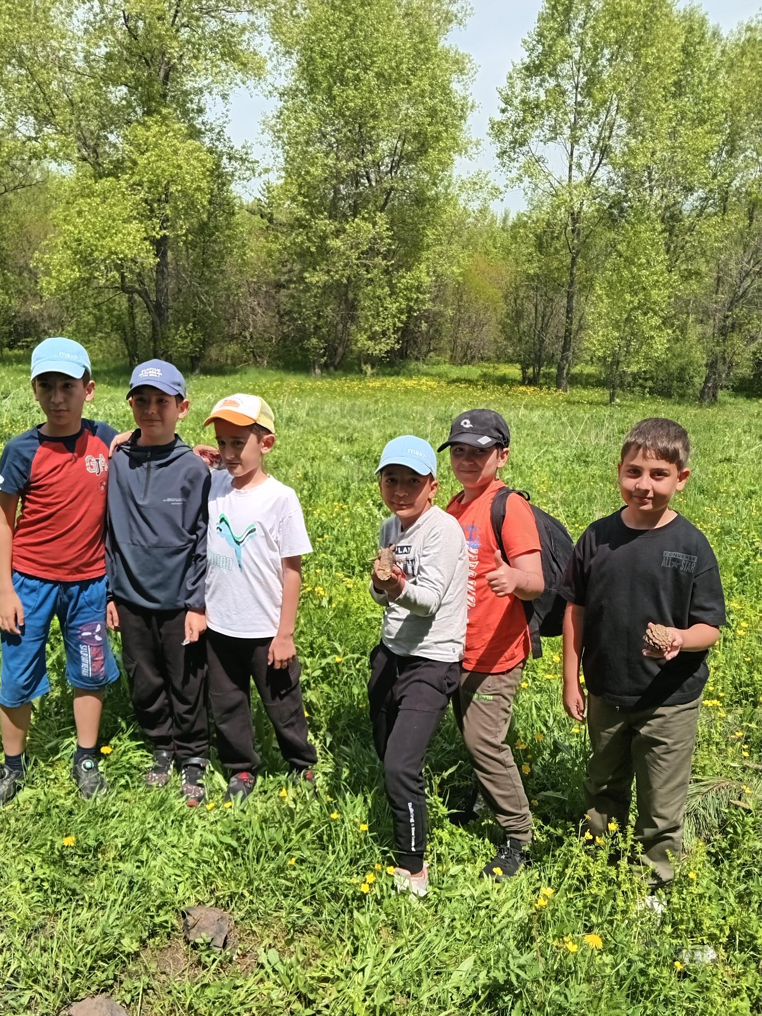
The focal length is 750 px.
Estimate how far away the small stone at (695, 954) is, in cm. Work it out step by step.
Edge pixels: (678, 958), (717, 954)
True span: about 14.2 cm
Span in pixels = sqrt((717 - 678)^2 + (958 - 954)^2) = 39 px
Distance from the camera = focal length * true span / span in pixels = 750 * 14.2 / 39 = 273.1 cm
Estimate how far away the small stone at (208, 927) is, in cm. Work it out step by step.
Edge pixels: (183, 927), (232, 927)
True span: about 18.6 cm
Span in pixels = 232 - 183 = 49 px
Distance from the camera = focal length * true span / span in pixels = 750 * 18.6 / 49 = 284.7 cm
